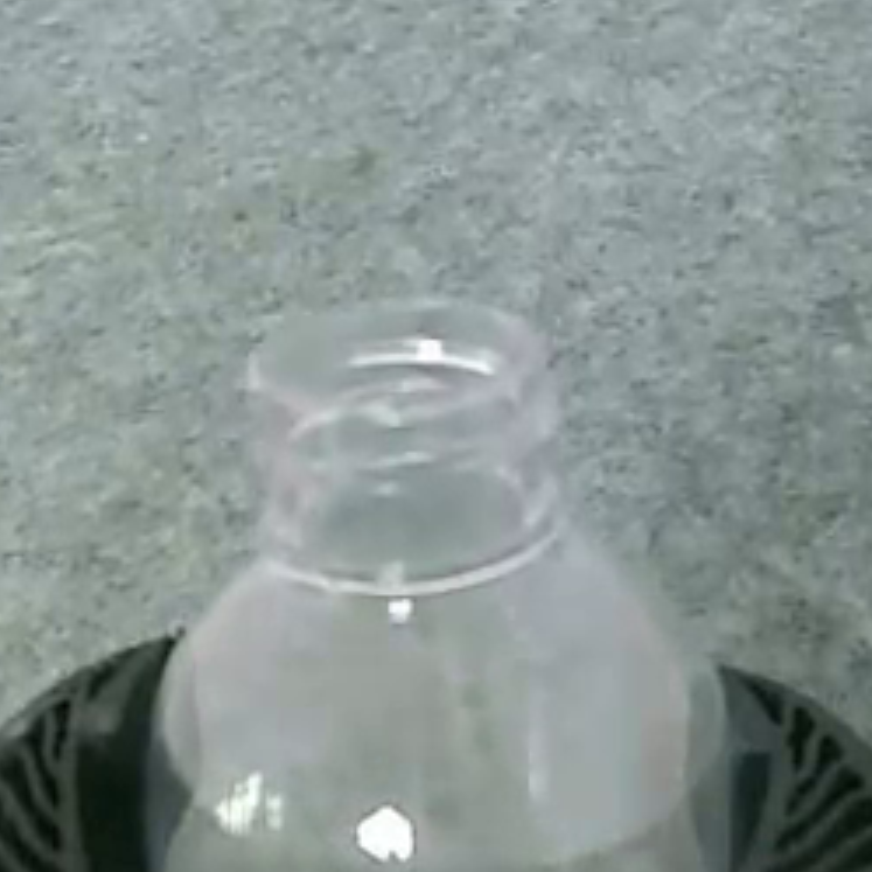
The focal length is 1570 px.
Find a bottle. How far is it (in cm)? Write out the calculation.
Position in the image: (439, 751)
Edge pixels: (152, 784), (723, 784)
Apparent span = 723 - 152 = 571 px
Physical span: about 4.3 cm
Depth = focal length * physical span / apparent span = 1570 * 4.3 / 571 = 11.8 cm
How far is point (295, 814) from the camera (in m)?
0.113
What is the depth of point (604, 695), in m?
0.116
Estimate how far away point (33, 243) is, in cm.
35.5
